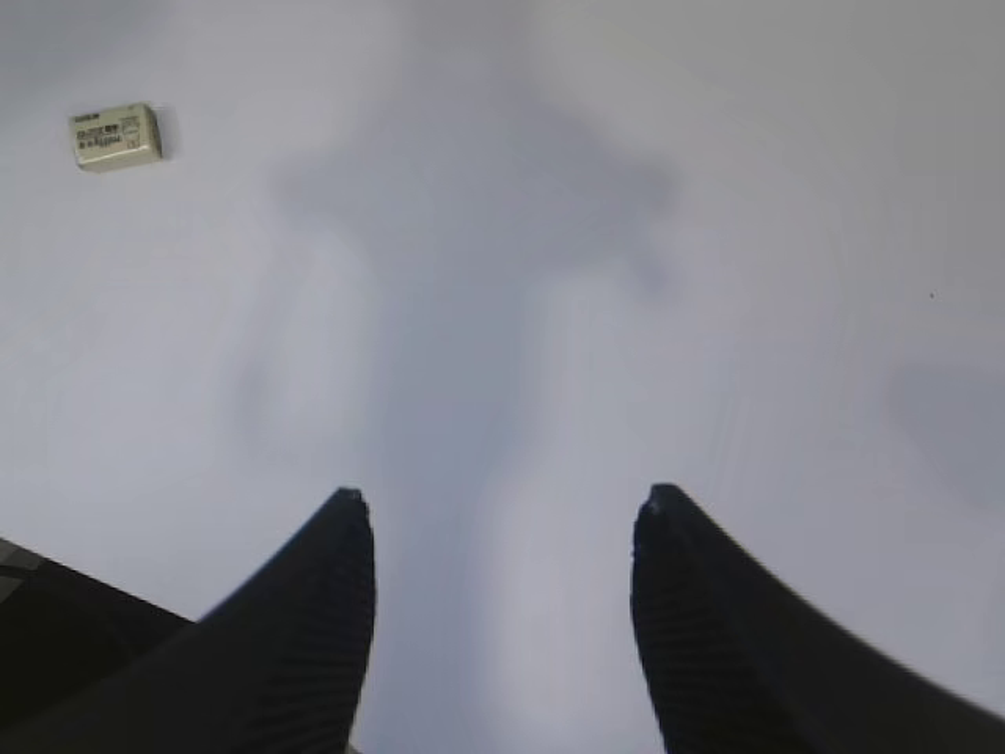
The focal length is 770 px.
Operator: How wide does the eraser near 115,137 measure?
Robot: approximately 2.4 cm
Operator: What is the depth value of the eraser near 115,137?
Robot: approximately 32.7 cm
